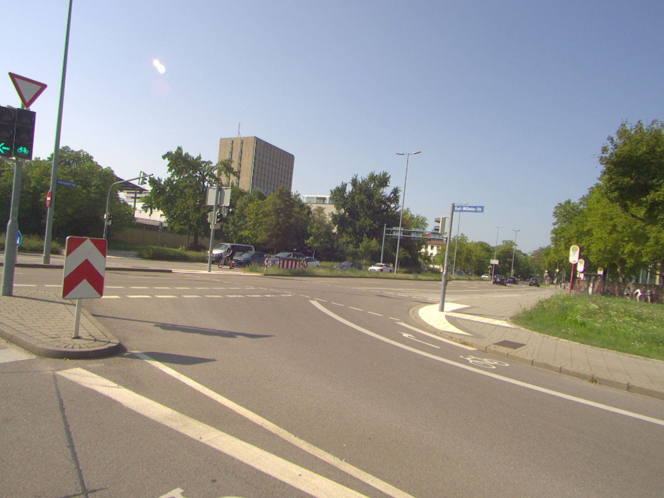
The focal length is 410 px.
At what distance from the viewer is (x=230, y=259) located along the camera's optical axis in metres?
29.8

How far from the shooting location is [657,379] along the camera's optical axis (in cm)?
772

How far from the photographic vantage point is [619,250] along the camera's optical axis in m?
47.8

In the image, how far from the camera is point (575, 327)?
11.9 meters

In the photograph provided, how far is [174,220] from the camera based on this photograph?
45305 mm

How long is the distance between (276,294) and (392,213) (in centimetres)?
6848

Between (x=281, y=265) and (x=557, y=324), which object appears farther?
(x=281, y=265)

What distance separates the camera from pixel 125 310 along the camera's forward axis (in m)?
7.92

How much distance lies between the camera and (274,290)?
14.7 meters

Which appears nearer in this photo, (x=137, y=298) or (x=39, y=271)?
(x=137, y=298)

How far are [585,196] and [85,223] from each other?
68.9 metres

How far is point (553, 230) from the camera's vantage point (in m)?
60.8

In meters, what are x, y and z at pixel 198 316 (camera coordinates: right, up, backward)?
(-2.78, -1.34, -8.33)

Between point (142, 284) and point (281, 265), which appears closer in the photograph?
point (142, 284)

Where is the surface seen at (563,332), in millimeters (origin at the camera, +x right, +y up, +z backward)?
(6200, -2171, -11264)

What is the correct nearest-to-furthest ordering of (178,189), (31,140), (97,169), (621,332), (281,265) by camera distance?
(31,140), (621,332), (281,265), (97,169), (178,189)

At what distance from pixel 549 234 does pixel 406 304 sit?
54.1 metres

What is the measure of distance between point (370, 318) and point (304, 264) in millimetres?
16758

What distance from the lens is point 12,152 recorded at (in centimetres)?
680

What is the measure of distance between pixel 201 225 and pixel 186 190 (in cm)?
400

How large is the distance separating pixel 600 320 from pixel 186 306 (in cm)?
1307

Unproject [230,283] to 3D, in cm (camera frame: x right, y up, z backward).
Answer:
(-410, -132, -1621)

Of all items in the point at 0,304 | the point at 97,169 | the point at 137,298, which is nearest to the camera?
the point at 0,304
